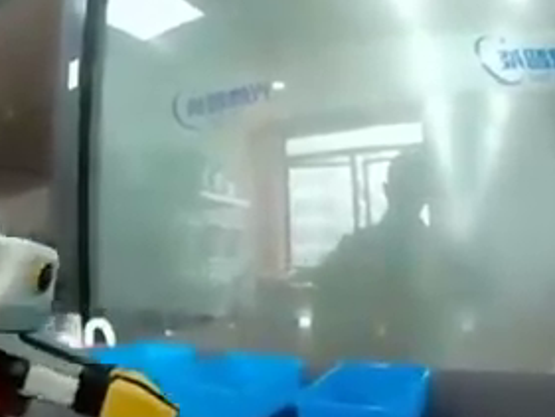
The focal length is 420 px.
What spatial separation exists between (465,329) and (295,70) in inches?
21.90

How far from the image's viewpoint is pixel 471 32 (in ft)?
2.176

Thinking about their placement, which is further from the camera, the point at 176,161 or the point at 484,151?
the point at 176,161

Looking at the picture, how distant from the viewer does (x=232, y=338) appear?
2.632 feet

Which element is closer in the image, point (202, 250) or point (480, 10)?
point (480, 10)

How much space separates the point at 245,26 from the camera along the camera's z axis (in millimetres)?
851

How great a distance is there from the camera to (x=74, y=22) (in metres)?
1.041

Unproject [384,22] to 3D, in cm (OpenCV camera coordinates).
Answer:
(21.5, -35.5, 73.0)

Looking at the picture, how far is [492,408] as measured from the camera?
0.437 meters

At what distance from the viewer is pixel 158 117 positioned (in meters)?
0.928

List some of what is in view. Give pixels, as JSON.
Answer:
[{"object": "blue logo", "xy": [526, 56]}, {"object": "glass partition", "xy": [421, 149]}]

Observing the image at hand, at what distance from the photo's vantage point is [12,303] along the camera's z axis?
21.7 centimetres

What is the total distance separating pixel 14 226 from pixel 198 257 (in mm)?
859

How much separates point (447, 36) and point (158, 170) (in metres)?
0.668

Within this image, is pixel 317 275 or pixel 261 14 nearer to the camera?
pixel 317 275

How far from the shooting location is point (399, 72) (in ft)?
2.341

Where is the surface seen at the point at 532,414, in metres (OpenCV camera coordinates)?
(0.326, 0.222, 0.398)

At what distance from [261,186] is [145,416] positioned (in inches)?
24.13
